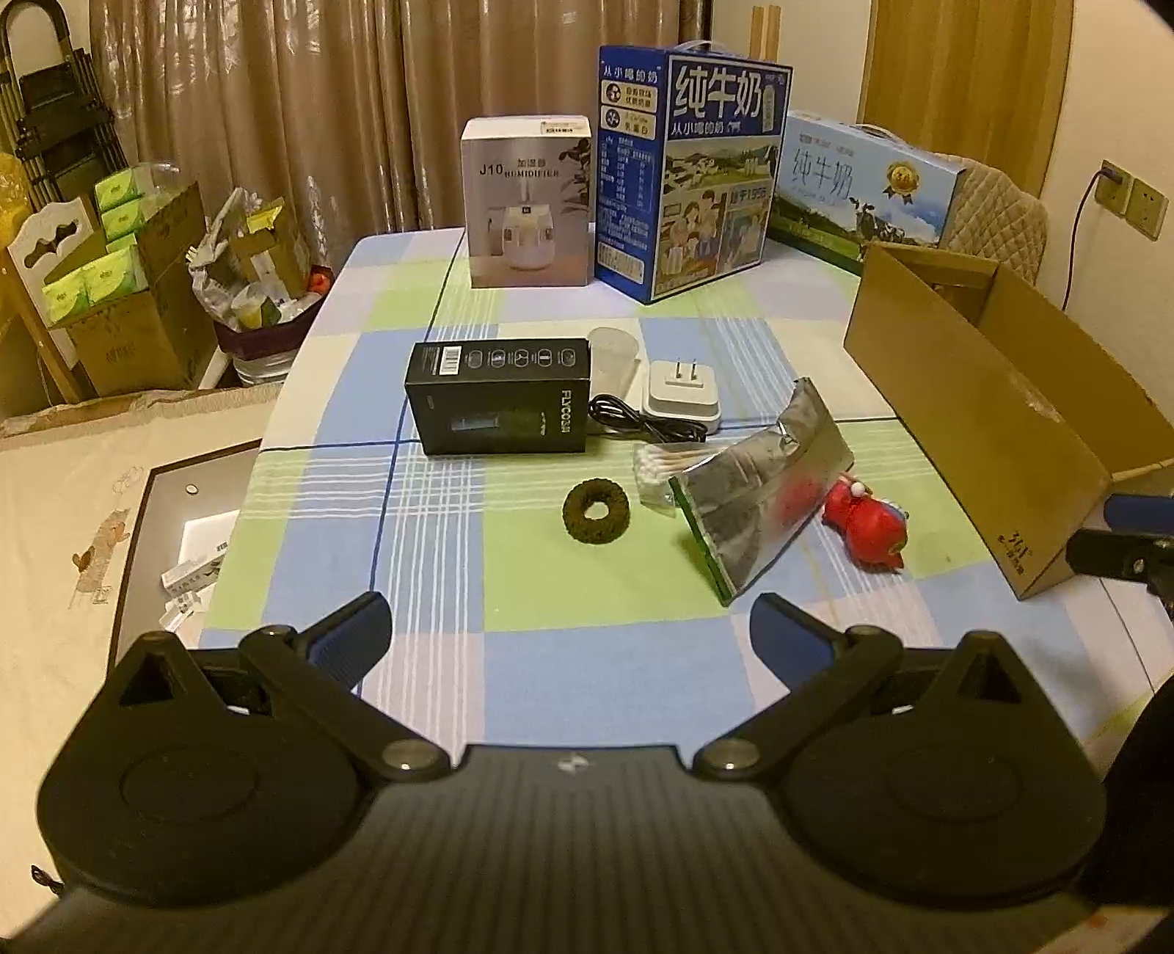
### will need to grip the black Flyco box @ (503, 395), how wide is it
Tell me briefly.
I'd say 8.5 centimetres.

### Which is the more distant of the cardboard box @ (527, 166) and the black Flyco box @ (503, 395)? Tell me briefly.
Looks like the cardboard box.

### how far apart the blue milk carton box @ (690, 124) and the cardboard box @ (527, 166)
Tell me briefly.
Looks like 17.1 centimetres.

